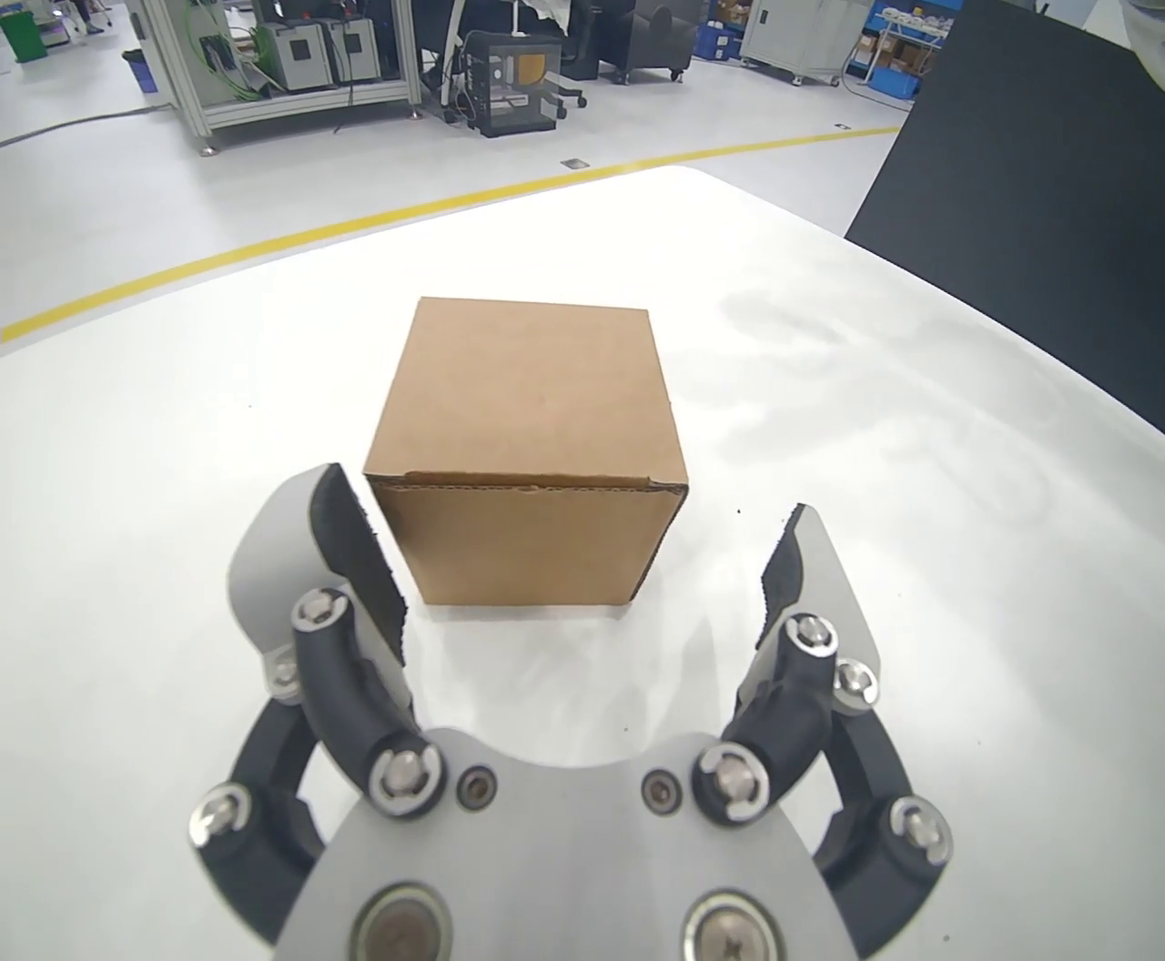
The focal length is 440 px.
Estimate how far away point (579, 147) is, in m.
2.388
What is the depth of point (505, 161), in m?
2.162
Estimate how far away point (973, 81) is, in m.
0.591
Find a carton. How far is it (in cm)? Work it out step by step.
Pixel: (522, 463)
Edge pixels: (369, 449), (684, 459)
Span in the image = √((684 - 369)² + (459 - 449)²) = 315 px
True span ≈ 8.3 cm
Distance from the camera = focal length × true span / span in the image = 440 × 8.3 / 315 = 11.6 cm
